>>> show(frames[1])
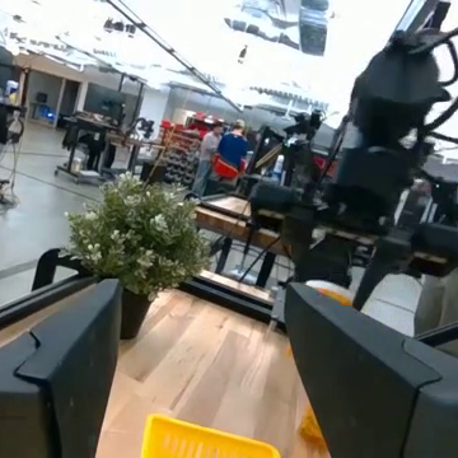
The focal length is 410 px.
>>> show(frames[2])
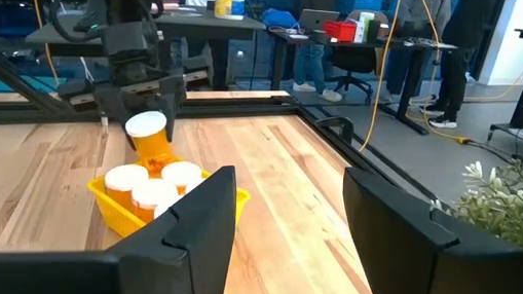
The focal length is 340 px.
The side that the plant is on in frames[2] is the right.
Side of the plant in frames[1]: left.
